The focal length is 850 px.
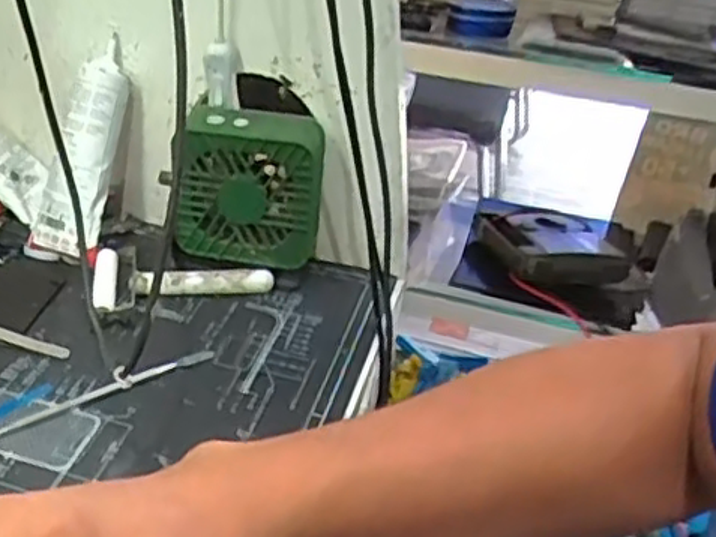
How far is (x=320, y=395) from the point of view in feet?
1.669

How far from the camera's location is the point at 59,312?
21.06 inches

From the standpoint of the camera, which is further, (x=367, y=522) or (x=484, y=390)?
(x=484, y=390)

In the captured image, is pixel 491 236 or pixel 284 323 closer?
pixel 284 323

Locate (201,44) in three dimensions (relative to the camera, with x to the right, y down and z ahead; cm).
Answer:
(-10.4, -14.7, 56.5)

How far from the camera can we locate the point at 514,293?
928 millimetres

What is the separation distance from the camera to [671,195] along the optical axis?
116.9 cm

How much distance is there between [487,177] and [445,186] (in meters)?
1.460

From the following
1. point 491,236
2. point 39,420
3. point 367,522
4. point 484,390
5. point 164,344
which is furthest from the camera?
point 491,236

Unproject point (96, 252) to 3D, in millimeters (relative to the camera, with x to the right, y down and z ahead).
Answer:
(-186, -12, 590)

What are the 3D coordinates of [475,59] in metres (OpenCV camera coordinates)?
(0.097, -0.179, 0.777)

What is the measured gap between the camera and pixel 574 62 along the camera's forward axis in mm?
769

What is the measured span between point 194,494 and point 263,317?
279 mm

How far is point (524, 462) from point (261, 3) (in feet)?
1.094

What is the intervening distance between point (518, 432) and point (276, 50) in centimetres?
31.3

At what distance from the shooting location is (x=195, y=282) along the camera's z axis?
1.859 ft

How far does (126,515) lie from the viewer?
10.12 inches

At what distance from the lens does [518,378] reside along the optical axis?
377 millimetres

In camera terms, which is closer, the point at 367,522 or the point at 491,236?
the point at 367,522

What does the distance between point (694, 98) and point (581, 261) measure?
210mm

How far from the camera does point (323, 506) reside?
308 mm

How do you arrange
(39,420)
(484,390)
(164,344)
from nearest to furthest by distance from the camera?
(484,390) < (39,420) < (164,344)

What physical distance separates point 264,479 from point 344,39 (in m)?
0.252
